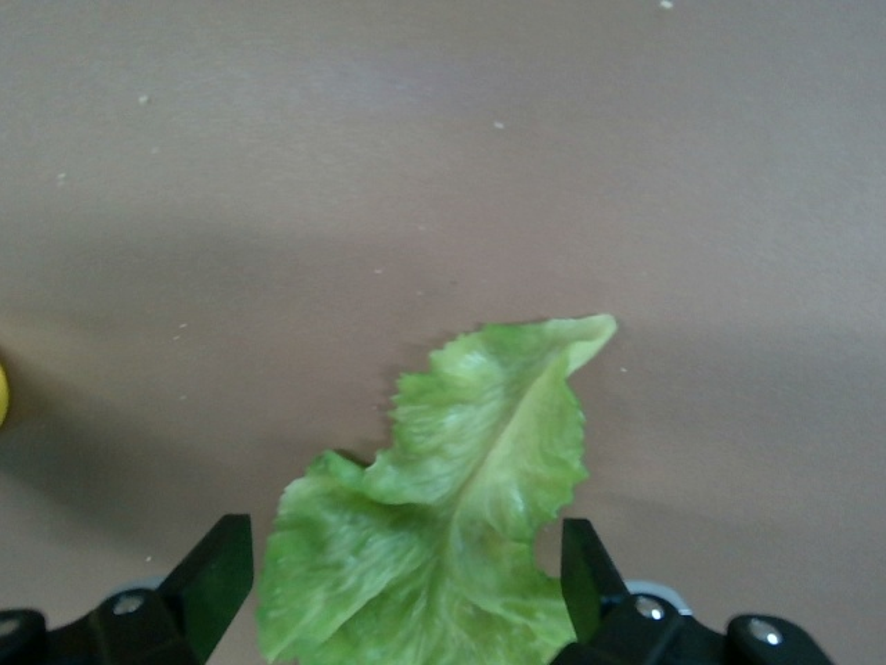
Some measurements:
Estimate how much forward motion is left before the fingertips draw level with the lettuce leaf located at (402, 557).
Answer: Around 0.4 in to go.
